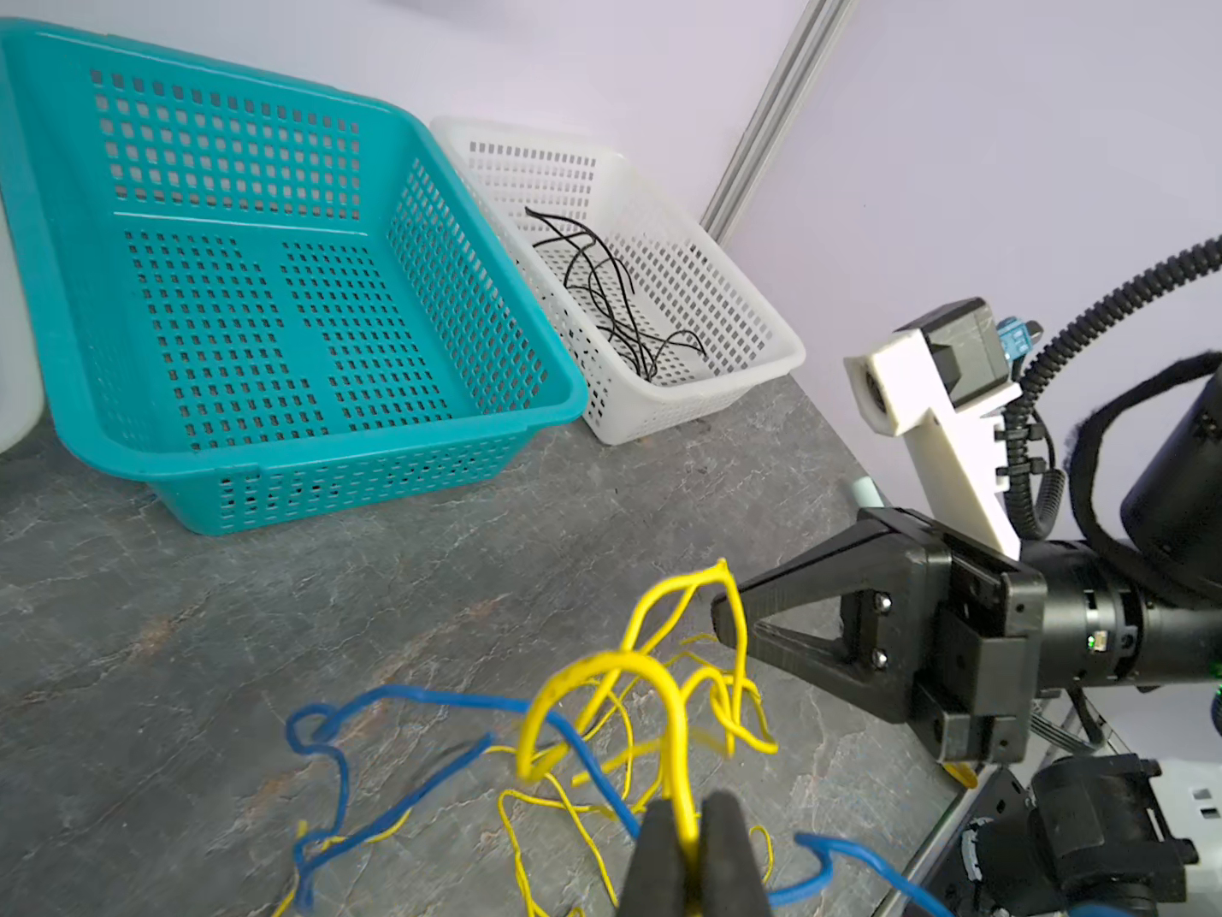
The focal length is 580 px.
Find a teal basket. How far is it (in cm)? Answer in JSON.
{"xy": [301, 351], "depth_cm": 43.7}
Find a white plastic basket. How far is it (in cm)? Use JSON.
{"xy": [523, 168], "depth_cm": 61.0}
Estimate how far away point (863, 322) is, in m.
0.782
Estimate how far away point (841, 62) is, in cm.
72.6
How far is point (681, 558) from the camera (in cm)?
50.3
